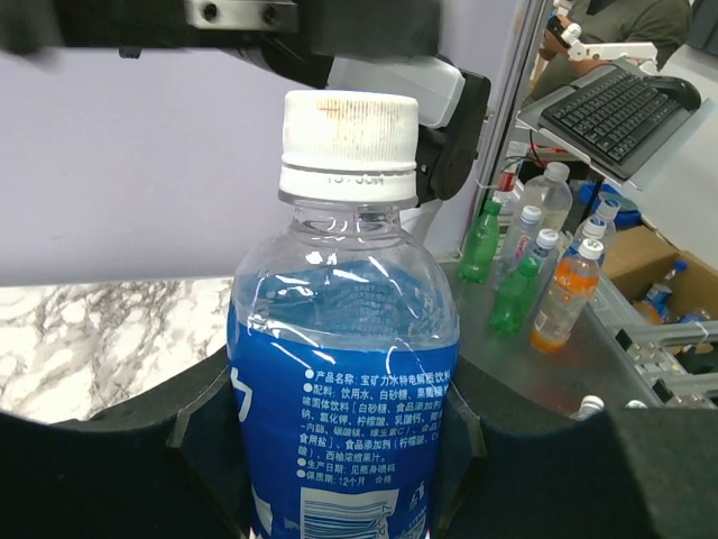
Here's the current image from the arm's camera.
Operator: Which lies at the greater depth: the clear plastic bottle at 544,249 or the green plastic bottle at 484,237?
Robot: green plastic bottle
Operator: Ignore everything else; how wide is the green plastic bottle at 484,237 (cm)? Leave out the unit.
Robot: 5.8
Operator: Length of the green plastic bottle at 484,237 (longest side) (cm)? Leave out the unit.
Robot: 16.4
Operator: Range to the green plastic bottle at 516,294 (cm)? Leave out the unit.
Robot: 74.7
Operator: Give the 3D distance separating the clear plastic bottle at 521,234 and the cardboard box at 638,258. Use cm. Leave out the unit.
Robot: 70.6
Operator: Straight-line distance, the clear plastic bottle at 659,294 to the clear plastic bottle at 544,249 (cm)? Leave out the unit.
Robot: 84.9
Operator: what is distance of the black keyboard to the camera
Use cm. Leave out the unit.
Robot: 64.6
